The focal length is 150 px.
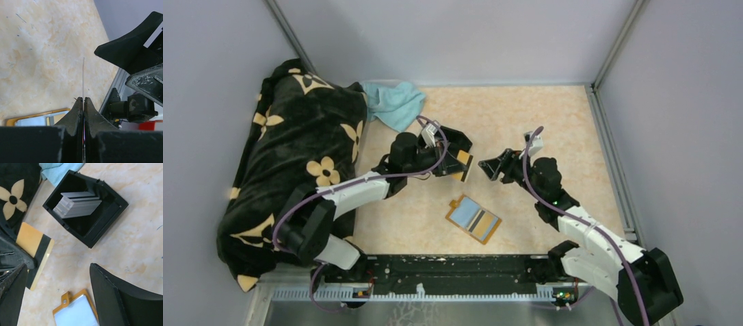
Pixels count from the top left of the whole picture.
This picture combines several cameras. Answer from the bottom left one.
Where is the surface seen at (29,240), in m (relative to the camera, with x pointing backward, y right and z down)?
(-0.189, -0.070, -0.005)

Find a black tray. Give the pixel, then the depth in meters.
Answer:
(104,224), 0.315 meters

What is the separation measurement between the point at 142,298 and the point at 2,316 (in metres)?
0.073

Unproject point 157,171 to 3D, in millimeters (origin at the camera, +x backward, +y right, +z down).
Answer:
(-331, 158, -155)

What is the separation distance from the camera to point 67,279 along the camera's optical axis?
1.174ft

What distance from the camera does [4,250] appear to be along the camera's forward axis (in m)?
0.194

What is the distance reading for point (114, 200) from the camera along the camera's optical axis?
0.306 metres

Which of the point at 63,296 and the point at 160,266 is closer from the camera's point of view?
the point at 160,266

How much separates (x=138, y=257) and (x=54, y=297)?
0.215m

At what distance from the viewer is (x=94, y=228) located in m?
0.315

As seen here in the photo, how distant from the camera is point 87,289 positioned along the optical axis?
319 mm

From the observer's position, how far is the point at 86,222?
387 millimetres

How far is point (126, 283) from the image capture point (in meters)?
0.096

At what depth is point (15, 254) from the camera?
0.190 m

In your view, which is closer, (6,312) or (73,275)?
(6,312)

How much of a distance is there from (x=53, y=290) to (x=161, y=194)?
31.8 centimetres

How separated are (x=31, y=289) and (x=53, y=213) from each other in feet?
0.697

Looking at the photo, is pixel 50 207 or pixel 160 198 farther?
pixel 50 207
